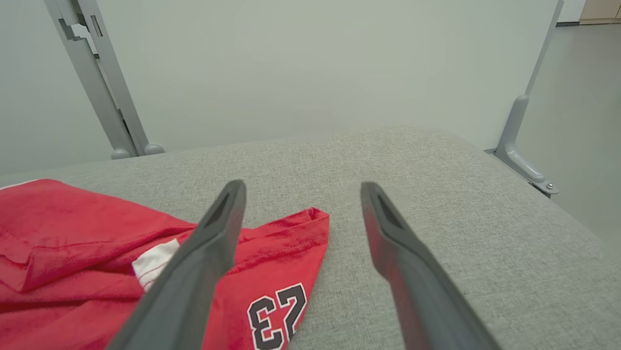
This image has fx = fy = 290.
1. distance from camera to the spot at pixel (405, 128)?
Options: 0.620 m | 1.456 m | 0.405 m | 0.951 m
0.405 m
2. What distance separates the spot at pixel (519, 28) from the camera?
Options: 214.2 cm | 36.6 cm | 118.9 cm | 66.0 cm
66.0 cm
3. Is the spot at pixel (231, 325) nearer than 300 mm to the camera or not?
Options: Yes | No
Yes
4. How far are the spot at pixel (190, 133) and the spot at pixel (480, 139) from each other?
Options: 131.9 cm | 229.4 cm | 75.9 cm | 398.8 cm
75.9 cm
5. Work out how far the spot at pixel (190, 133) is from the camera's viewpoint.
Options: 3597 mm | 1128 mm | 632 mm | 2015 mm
632 mm
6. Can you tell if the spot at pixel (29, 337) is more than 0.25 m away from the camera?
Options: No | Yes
No
